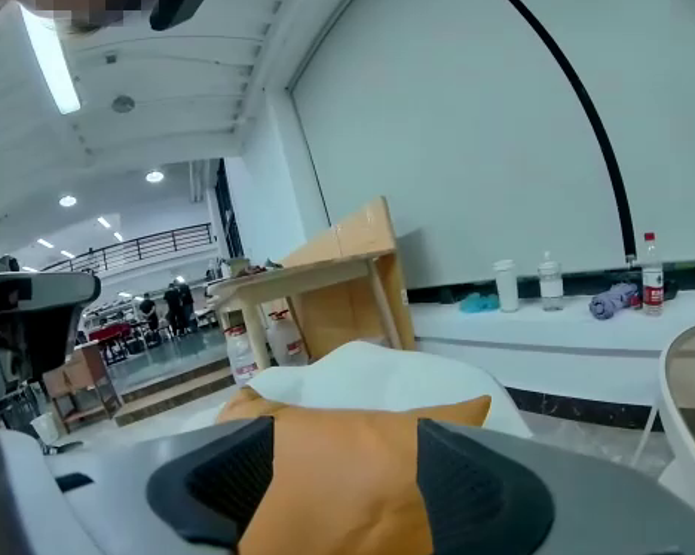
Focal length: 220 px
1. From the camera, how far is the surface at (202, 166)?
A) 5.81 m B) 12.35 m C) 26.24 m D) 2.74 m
A
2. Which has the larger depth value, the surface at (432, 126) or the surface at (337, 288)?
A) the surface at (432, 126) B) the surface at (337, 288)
B
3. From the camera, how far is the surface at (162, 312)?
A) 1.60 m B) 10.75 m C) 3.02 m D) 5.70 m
D
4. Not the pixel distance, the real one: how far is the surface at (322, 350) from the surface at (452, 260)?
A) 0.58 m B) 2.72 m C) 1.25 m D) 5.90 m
C
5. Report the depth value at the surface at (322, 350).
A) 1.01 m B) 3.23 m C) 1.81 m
C
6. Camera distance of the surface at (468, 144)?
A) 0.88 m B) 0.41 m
A
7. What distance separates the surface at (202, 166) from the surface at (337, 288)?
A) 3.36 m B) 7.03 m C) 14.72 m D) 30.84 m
B
